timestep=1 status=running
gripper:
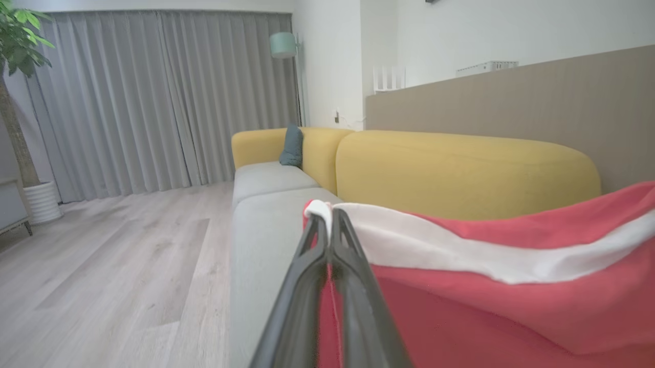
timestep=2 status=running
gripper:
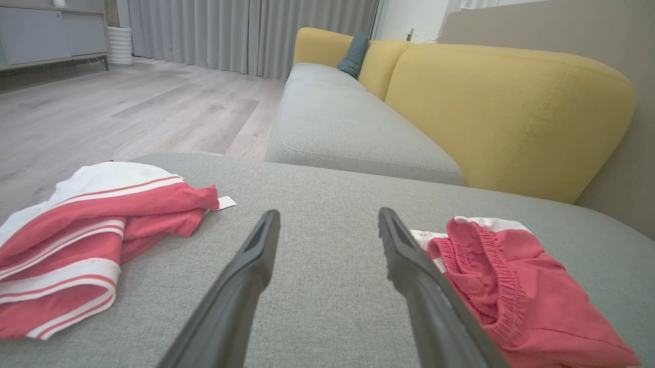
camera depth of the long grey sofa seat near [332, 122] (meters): 0.75
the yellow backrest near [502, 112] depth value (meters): 0.66
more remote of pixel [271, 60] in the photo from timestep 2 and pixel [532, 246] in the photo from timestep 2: pixel [271, 60] in the photo from timestep 2
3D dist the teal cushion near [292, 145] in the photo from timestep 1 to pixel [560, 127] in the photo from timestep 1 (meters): 1.92
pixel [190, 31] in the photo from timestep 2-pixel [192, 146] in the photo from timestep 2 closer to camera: pixel [192, 146] in the photo from timestep 2
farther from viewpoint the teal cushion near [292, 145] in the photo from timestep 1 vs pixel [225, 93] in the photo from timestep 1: pixel [225, 93] in the photo from timestep 1
